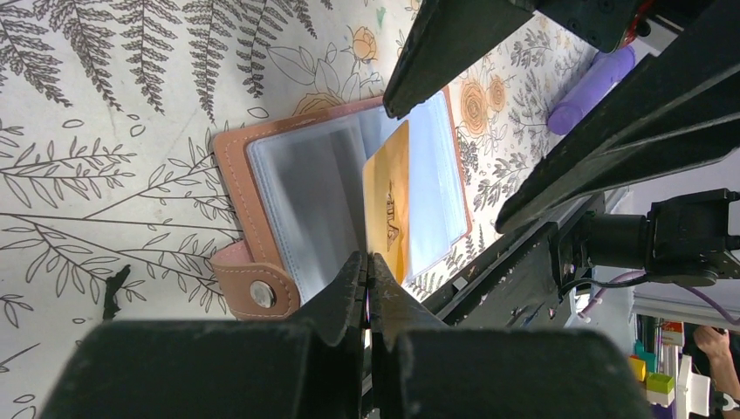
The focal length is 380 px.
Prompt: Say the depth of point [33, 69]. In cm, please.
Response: 10.4

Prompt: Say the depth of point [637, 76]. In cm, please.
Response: 8.8

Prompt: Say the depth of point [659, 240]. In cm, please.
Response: 37.6

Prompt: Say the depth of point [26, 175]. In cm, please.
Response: 10.3

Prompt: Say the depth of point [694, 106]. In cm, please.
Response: 10.1

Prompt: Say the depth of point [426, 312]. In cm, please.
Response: 8.5

